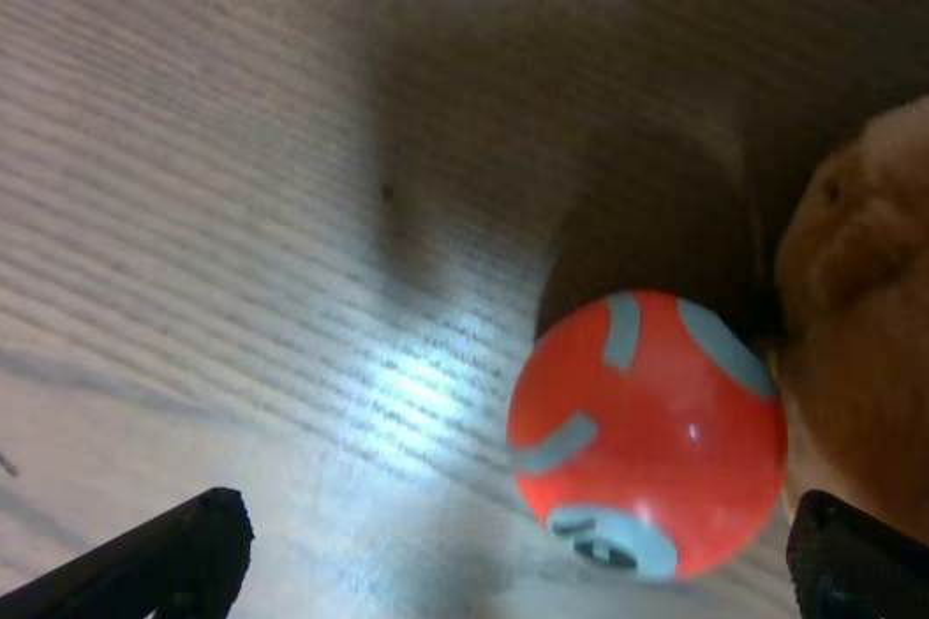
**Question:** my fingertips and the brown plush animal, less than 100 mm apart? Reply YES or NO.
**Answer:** YES

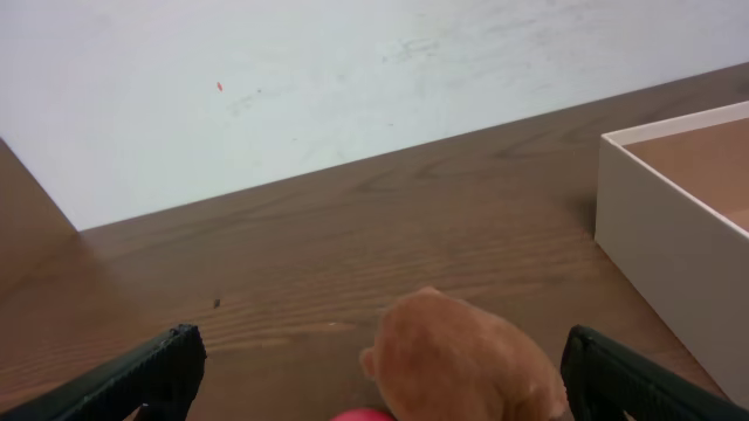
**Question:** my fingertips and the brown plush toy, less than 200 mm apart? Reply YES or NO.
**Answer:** YES

